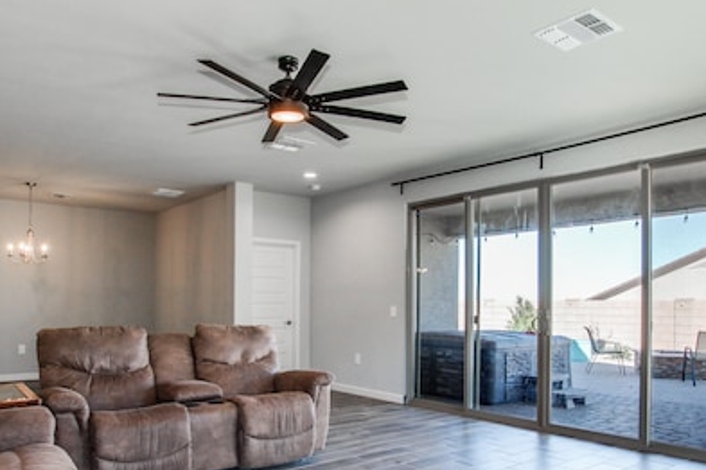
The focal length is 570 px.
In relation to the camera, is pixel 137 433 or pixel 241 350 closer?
pixel 137 433

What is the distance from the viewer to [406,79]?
4.00 meters

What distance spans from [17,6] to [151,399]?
103 inches

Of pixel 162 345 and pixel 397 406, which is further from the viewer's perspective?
pixel 397 406

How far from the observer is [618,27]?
3.30 metres

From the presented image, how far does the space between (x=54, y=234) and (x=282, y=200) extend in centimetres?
370

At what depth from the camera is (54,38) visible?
3359 millimetres

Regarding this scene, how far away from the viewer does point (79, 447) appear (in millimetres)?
3278

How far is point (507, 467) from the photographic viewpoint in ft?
13.3

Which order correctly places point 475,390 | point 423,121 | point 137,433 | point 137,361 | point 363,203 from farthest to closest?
point 363,203, point 475,390, point 423,121, point 137,361, point 137,433

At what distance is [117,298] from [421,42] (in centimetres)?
735

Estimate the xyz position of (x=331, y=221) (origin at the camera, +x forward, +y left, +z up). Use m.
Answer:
(7.83, 0.30, 0.17)

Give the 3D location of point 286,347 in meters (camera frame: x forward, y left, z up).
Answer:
(7.74, 0.92, -1.56)

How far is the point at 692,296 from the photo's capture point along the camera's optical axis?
467cm

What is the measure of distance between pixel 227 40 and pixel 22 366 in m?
7.05

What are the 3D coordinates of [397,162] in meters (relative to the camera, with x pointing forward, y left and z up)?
(6.28, -0.48, 0.77)

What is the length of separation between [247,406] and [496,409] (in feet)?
10.0

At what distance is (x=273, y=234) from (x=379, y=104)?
3.61 m

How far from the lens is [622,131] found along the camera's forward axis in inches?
198

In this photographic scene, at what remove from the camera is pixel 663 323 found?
4.79m

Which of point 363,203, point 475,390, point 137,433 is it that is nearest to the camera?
point 137,433

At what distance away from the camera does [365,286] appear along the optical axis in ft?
23.6

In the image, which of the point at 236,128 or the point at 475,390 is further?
the point at 475,390
